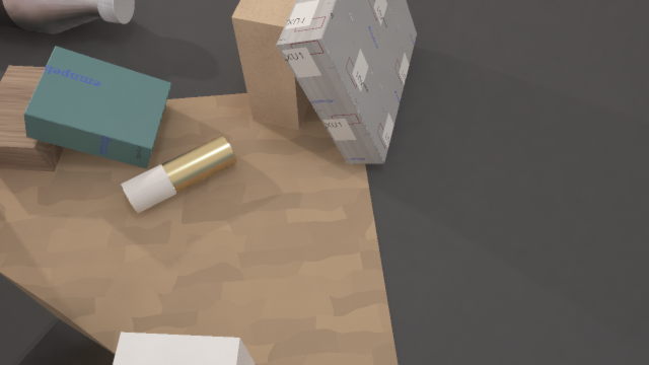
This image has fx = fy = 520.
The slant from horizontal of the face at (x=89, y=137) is 89°.
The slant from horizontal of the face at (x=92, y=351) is 90°.
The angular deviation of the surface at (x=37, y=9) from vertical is 14°.
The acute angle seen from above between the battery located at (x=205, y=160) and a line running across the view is 32°.
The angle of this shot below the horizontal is 59°.
